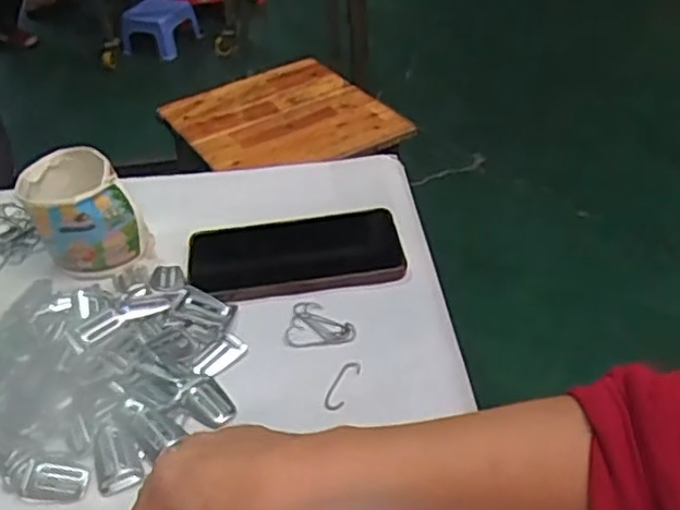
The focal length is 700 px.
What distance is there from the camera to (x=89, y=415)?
0.449 metres

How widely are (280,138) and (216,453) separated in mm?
769

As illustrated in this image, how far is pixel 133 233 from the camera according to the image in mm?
550

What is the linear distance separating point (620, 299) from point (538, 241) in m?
0.228

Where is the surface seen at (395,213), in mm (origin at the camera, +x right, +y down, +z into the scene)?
(45, -35, 587)

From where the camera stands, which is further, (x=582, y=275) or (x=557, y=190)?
(x=557, y=190)

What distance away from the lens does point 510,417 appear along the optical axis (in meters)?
0.308

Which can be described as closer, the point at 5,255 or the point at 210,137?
the point at 5,255

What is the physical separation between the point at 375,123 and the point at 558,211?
3.133 feet

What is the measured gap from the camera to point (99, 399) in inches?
18.01

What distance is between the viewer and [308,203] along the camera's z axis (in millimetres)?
607

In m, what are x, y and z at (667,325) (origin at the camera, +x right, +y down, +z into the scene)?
(0.717, 0.154, 1.587)

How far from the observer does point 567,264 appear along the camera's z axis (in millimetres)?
1695

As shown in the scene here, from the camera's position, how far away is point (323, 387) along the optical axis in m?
0.464

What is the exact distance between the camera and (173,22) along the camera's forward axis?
270.7 centimetres

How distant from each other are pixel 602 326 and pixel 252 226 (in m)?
1.209

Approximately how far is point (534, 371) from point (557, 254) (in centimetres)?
40.3

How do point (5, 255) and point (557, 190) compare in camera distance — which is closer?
point (5, 255)

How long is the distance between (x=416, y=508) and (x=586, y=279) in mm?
1489

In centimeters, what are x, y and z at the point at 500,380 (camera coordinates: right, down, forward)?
(31.1, 24.4, 138.4)

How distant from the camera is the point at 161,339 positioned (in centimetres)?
49.1

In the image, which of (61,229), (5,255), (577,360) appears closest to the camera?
(61,229)

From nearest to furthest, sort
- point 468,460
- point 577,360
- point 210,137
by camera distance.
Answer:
point 468,460 → point 210,137 → point 577,360
